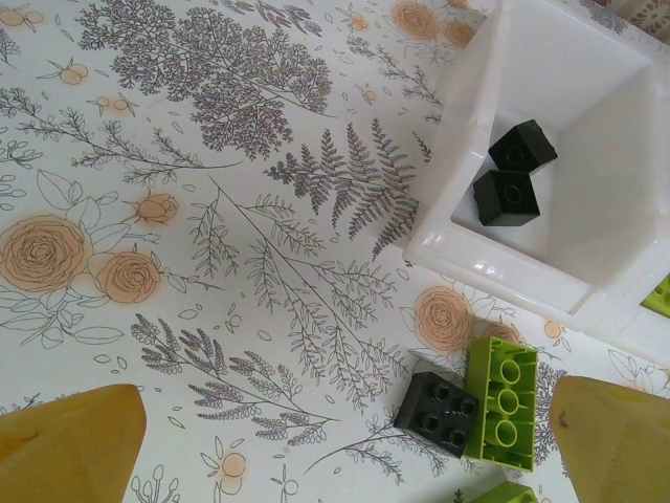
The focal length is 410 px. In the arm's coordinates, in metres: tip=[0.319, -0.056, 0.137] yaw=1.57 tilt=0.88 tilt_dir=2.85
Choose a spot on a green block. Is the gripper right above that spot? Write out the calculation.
Green block: at (500, 367)
Spot straight below the gripper: (267, 408)
Offset right in the image ~ 0.123 m
Offset up in the image ~ 0.019 m
Image right, in the arm's axes = (cos(yaw), sin(yaw)) = (cos(1.57), sin(1.57)) = (0.001, 1.000)
Image up, in the arm's axes = (-sin(yaw), cos(yaw)) = (-1.000, 0.001)
Move = offset right * image right + offset up * image up = 0.123 * (0.001, 1.000) + 0.019 * (-1.000, 0.001) = (-0.019, 0.123) m
New position = tip + move = (0.319, -0.056) + (-0.019, 0.123) = (0.300, 0.067) m
Distance to move = sqrt((-0.019)**2 + 0.123**2) = 0.124 m
Lined up (within 0.02 m)? 0.124 >= 0.02, so no
